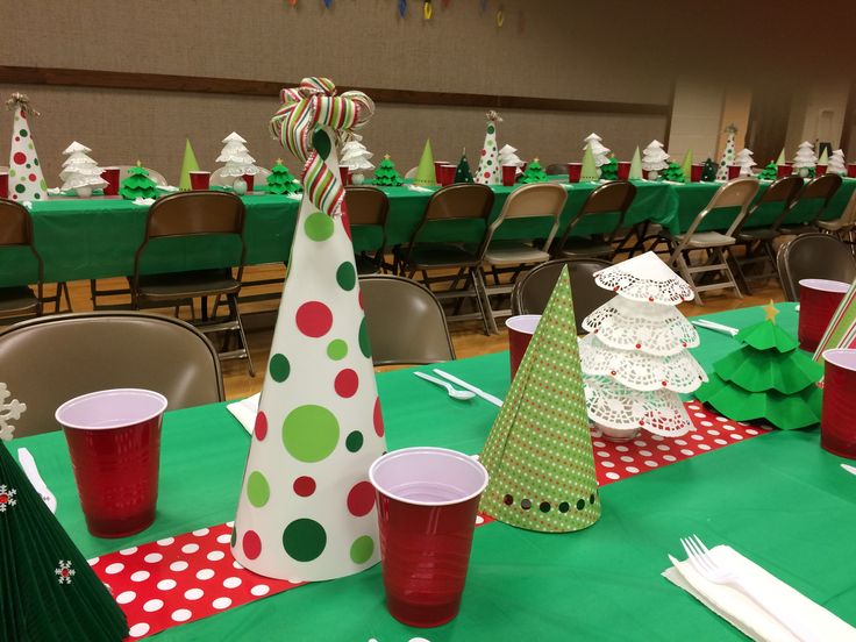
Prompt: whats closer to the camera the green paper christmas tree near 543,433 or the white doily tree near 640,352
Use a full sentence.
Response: Comparing the green paper christmas tree near 543,433 with the white doily tree near 640,352, the nearer to the camera is the green paper christmas tree.

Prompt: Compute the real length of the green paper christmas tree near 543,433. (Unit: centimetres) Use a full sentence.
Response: The longest visible dimension of the green paper christmas tree near 543,433 is 23.4 cm.

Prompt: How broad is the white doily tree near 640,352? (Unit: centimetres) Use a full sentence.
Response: The white doily tree near 640,352 measures 11.5 cm across.

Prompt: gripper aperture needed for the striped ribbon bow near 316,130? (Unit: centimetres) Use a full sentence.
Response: To fit around the striped ribbon bow near 316,130, the fingers should spread 7.3 cm.

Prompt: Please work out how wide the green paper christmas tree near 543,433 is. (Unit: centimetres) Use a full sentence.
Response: Measured across, the green paper christmas tree near 543,433 comes to 8.8 cm.

